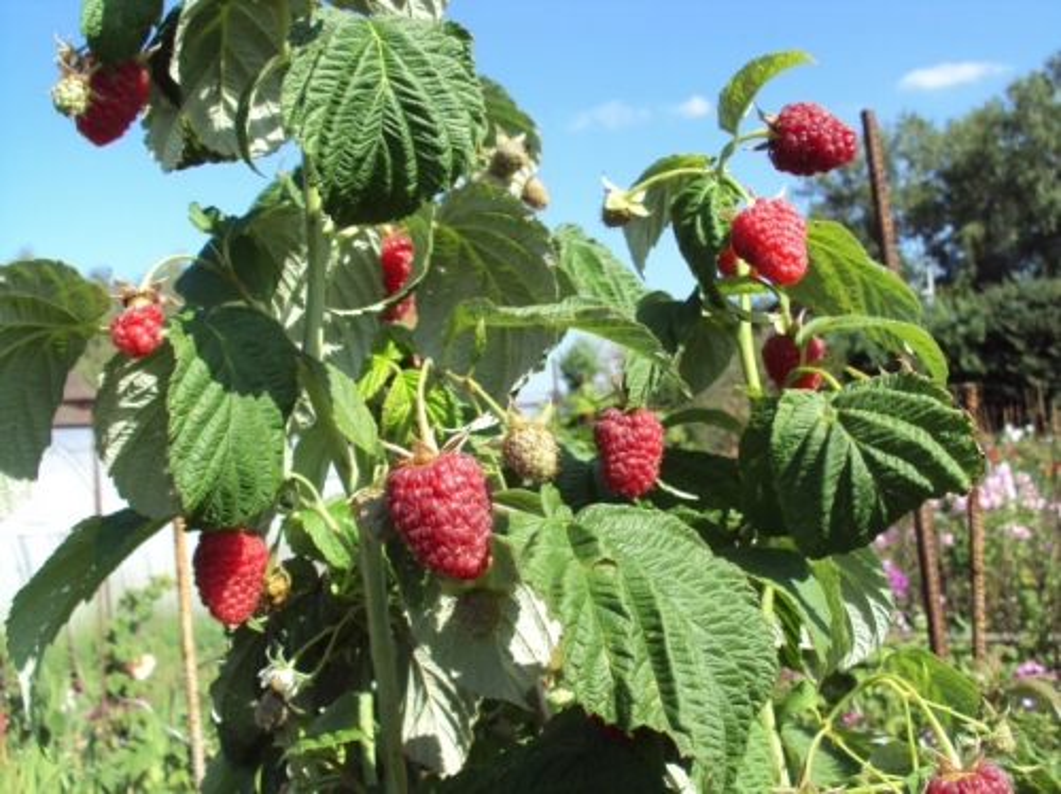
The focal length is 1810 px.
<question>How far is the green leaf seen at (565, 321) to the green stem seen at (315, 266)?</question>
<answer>About 82 mm.</answer>
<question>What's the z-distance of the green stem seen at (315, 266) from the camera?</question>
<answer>Approximately 457 mm.</answer>
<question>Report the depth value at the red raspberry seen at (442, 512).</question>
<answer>It's roughly 383 mm from the lens.</answer>
